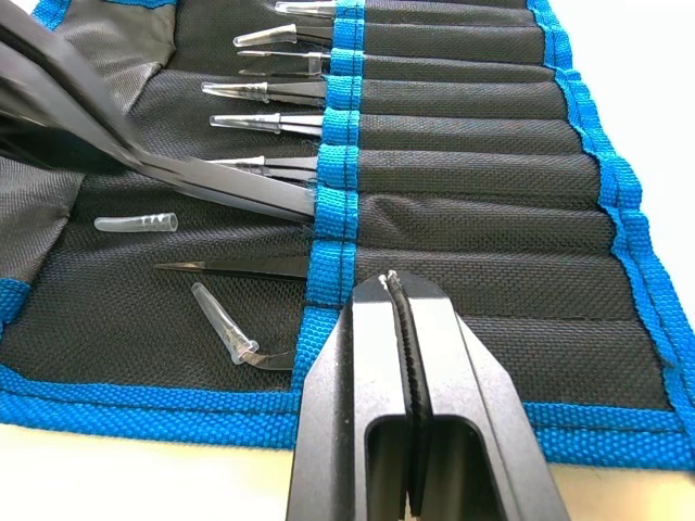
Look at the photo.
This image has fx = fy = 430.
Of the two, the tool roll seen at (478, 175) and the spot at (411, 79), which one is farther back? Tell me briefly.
The spot at (411, 79) is further away.
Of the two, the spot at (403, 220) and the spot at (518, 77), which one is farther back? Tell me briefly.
The spot at (518, 77) is further away.
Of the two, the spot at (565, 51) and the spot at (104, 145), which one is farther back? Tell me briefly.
The spot at (565, 51) is further away.
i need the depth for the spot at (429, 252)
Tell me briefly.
About 11.6 cm.
